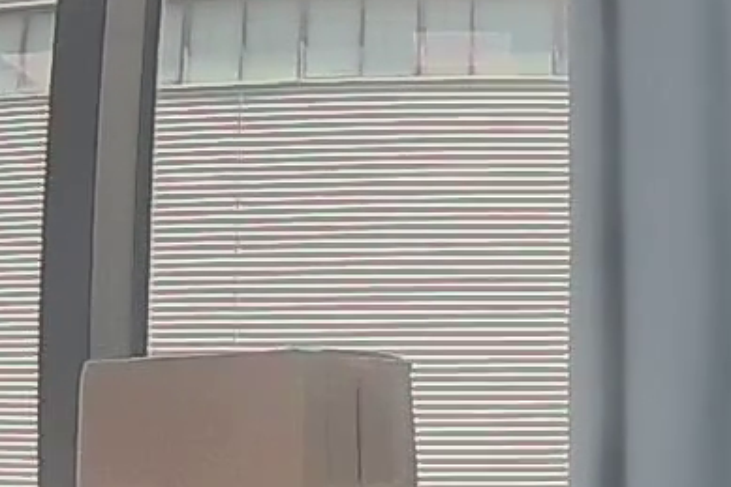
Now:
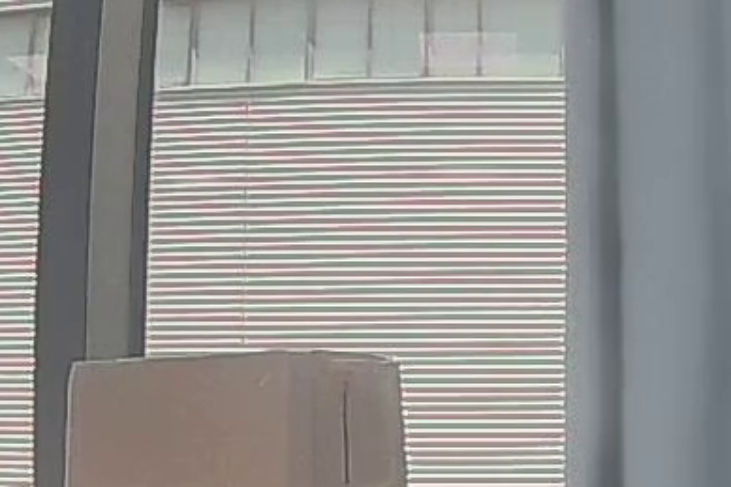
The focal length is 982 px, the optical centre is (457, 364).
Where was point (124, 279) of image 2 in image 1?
[128, 278]
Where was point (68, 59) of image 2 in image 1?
[72, 57]
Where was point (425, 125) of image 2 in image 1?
[426, 125]
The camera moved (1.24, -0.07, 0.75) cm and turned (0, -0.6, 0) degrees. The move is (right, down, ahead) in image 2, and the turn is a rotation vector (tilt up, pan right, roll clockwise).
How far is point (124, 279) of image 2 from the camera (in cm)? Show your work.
Same point in image 1: (128, 278)
Lens distortion: too large to triangulate
Depth by eye ≈ 109.7 cm
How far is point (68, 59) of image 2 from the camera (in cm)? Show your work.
Same point in image 1: (72, 57)
Lens distortion: too large to triangulate
Depth by eye ≈ 106.6 cm
